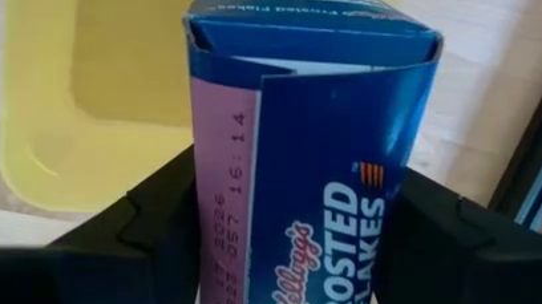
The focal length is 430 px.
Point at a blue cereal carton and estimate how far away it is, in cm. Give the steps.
Pixel: (311, 170)
Edge pixels: (194, 145), (412, 145)
Apparent size = 412 - 194 = 218 px
True size ≈ 3.5 cm
Depth = focal length × true size / apparent size = 430 × 3.5 / 218 = 6.9 cm
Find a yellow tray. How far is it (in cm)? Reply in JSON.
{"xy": [106, 51], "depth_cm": 20.4}
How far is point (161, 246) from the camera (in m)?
0.061
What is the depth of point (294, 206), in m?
0.071
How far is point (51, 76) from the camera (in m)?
0.203
